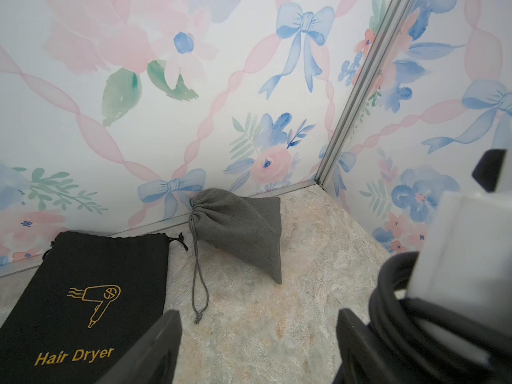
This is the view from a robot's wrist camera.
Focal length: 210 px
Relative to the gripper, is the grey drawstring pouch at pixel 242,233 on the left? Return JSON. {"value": true}
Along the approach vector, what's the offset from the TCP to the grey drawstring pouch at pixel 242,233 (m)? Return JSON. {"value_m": 0.274}
